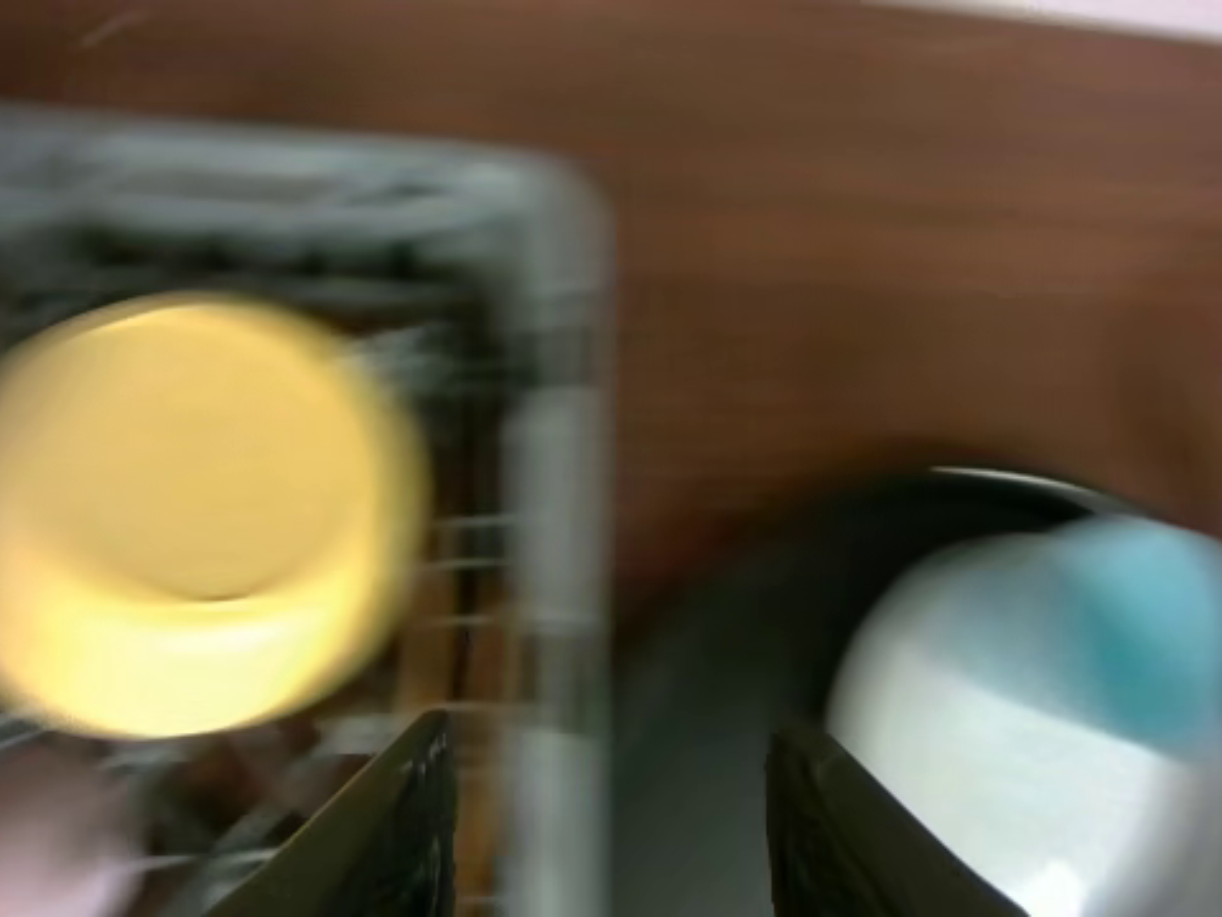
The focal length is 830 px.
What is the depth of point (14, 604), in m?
0.182
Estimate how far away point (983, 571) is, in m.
0.355
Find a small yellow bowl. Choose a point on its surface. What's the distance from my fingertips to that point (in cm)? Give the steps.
Where the fingertips would meet: pixel (610, 752), depth ~ 9.5 cm
Small yellow bowl: pixel (171, 510), depth ~ 19.2 cm
Ahead = object depth - fingertip depth = 19.2 - 9.5 = 9.7 cm
Right of the fingertips ~ -10.3 cm
Down from the fingertips ~ -2.2 cm
Total distance = sqrt(ahead**2 + right**2 + down**2) = sqrt(9.7**2 + (-10.3)**2 + (-2.2)**2) = 14.3 cm
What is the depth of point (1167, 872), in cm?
35.6
